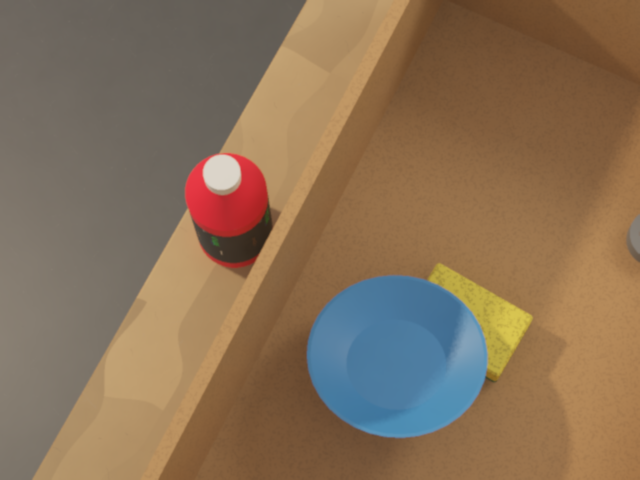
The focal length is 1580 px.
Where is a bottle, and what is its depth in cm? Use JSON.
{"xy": [229, 209], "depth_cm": 130.4}
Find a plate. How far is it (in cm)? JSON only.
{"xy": [397, 356], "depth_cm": 135.3}
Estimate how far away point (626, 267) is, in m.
1.417
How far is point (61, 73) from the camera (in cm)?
232.9
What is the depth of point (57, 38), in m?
2.345
